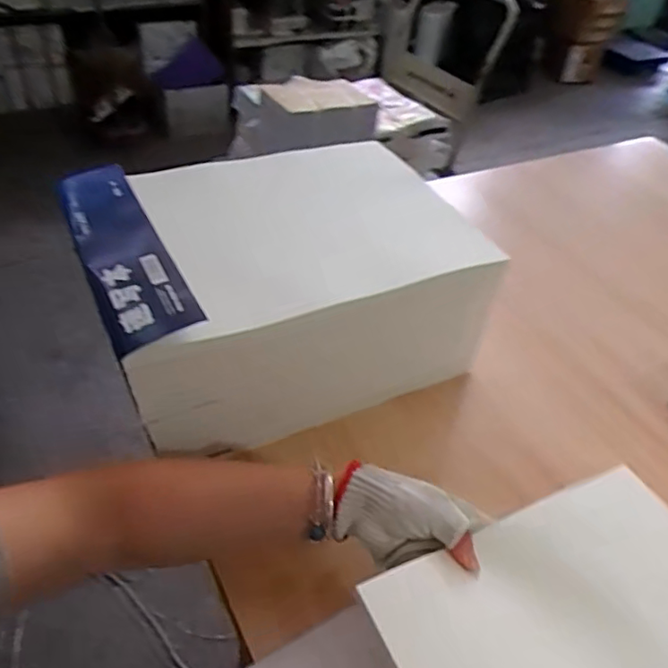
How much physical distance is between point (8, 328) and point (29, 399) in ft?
0.791

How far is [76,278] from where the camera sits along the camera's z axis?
5.933 feet

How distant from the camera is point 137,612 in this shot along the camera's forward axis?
1171mm

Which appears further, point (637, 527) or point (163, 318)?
point (637, 527)

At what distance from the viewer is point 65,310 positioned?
177.1 centimetres

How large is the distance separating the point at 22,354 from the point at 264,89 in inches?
41.30

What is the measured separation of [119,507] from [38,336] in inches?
58.77

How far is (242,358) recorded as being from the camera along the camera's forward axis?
47.2cm

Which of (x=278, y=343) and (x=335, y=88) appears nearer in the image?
(x=278, y=343)

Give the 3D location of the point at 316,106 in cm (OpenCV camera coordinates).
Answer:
(-5.3, -69.3, 177.8)

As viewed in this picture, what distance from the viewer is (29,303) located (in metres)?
1.753

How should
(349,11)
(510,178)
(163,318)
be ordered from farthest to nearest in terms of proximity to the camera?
(349,11) > (510,178) > (163,318)

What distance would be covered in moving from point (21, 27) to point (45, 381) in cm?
143.5

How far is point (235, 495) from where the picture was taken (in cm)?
43.5

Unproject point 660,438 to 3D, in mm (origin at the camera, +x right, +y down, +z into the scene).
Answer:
(362, 116, 649)

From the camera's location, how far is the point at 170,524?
0.421m

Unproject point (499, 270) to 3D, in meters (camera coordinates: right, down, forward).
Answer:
(0.157, -0.060, 0.555)

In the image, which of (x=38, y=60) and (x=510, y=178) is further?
(x=38, y=60)

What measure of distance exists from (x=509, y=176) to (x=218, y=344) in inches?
30.94

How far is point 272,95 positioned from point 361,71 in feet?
3.462

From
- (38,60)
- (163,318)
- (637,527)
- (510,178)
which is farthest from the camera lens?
(38,60)

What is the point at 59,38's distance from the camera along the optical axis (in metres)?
2.168

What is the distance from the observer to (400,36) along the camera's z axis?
7.143 feet
